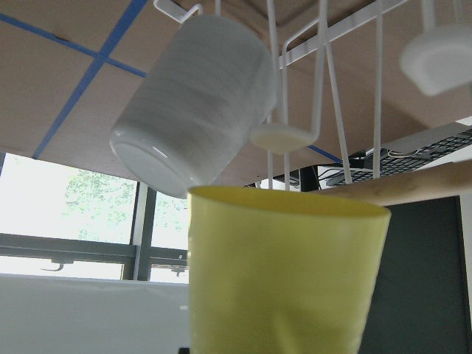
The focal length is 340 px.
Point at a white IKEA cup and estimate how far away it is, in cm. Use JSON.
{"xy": [190, 116], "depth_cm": 16.0}
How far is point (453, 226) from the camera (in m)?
0.469
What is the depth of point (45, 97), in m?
0.422
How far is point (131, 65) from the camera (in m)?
0.353
